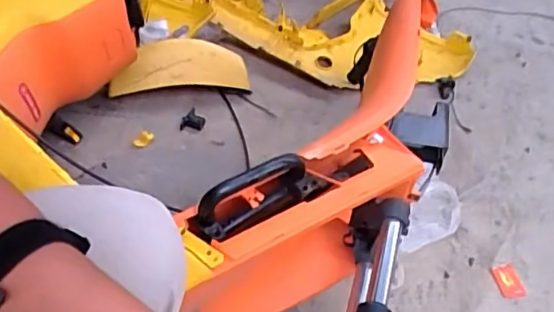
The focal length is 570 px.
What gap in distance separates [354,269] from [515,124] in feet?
2.581

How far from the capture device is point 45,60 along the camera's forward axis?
89.4 centimetres

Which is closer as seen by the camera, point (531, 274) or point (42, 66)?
point (42, 66)

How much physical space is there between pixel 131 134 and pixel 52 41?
0.286 m

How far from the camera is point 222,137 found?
1.167 m

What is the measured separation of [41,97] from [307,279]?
505 mm

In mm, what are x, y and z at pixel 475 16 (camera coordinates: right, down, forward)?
(655, -462, 1889)

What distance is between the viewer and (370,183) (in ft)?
2.306

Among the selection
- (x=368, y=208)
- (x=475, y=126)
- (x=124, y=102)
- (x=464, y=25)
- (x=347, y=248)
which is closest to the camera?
(x=368, y=208)

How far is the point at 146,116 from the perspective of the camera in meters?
1.174

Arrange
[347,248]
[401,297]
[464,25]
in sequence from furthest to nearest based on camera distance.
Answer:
[464,25] > [401,297] > [347,248]

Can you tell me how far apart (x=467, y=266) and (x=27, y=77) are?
32.21 inches

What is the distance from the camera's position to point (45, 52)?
890 millimetres

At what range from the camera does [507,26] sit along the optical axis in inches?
71.48

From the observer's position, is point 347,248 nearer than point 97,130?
Yes

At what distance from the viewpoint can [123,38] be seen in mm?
988

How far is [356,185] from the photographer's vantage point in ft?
2.278

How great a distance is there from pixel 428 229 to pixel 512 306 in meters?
0.195

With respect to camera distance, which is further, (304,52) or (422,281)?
(304,52)

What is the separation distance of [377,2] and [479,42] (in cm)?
34.2

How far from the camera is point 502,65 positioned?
5.407 feet

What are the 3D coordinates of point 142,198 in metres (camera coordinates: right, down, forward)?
(-0.098, 0.031, 0.419)

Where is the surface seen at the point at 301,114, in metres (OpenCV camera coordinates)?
(0.053, -0.092, 1.252)
